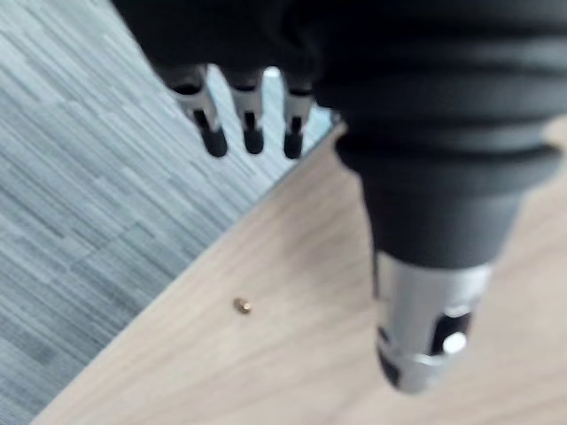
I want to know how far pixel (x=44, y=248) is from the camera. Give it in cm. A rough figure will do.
64 centimetres.

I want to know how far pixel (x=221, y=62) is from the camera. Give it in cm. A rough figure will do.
7 centimetres.

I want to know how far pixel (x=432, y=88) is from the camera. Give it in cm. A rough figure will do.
4 centimetres.

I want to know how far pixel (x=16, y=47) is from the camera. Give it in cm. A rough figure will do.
86 centimetres.

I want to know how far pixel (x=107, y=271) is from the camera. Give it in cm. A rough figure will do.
71 centimetres.

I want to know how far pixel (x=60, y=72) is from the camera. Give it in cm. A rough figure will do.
92 centimetres.

